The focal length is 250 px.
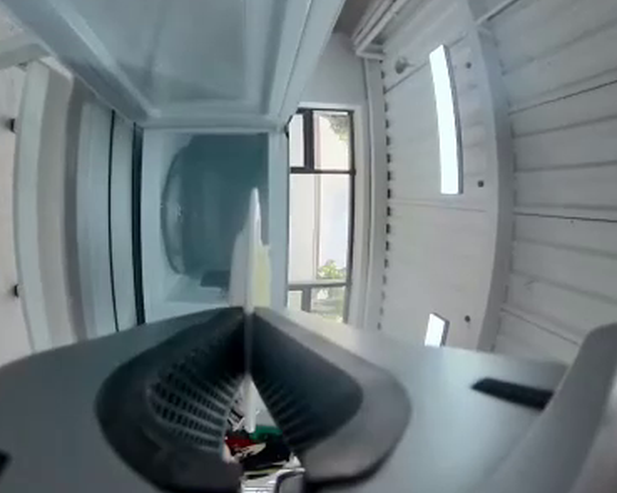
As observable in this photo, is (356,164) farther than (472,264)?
Yes

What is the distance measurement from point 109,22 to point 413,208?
118.21 inches

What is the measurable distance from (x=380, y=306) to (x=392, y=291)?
363 millimetres

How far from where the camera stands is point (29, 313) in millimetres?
265

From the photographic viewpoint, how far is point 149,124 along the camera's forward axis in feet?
0.903

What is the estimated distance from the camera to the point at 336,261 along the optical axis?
365.1 cm

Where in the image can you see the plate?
[248,246]

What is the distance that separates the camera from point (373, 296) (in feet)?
11.678

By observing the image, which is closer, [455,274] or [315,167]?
[455,274]

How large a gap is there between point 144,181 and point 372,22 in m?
3.178

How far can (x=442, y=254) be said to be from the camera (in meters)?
2.419

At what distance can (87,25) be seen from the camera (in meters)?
0.087

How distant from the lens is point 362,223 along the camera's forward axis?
3414mm

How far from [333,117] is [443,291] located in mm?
2449

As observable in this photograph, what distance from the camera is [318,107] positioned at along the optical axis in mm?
2968

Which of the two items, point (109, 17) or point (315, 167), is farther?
point (315, 167)

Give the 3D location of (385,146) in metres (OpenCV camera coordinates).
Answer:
(1.030, -1.236, 3.110)

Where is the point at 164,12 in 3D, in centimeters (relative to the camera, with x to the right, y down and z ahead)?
(-8.6, -15.0, 9.9)
